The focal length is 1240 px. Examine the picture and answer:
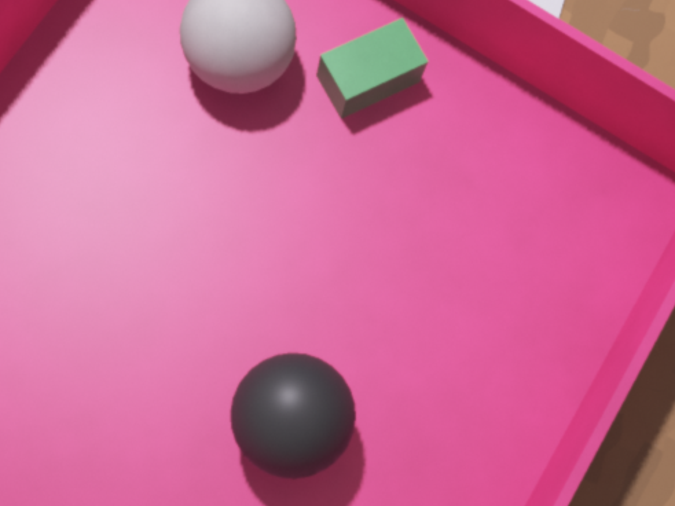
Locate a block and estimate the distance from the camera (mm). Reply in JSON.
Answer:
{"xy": [371, 68], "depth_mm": 724}

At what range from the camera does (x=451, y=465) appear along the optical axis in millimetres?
695

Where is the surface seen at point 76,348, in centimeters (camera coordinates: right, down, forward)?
(-14.4, 5.3, 69.1)

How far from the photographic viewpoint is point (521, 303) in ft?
2.379

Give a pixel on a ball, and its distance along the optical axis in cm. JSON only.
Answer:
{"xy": [293, 415], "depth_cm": 62.7}

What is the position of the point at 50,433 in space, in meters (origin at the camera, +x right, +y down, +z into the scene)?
(-0.155, 0.098, 0.677)

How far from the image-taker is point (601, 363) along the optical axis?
0.720 meters

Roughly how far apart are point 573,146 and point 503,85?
57 millimetres

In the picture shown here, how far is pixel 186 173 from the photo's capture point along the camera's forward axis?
0.726 meters

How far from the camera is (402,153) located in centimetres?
74.3

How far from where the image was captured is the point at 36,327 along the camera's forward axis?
692 millimetres

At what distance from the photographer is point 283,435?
0.628 m

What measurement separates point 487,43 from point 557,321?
0.174 metres

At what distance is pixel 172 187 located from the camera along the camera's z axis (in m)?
0.723
